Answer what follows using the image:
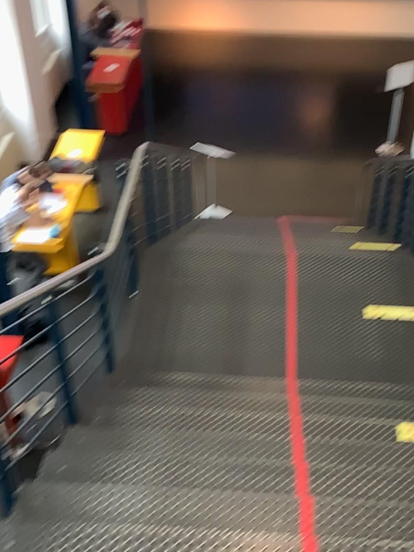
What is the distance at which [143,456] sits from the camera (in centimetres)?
361

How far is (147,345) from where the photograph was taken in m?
4.98

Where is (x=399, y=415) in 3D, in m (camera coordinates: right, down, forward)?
(1.06, 0.77, 4.26)

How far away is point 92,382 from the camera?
184 inches

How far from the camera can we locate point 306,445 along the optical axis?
3.81 m

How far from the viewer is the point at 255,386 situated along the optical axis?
4692mm

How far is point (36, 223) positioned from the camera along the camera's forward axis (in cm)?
300

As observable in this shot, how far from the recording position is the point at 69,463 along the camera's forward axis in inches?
138

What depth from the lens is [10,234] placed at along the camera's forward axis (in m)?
2.96

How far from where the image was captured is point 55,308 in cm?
398
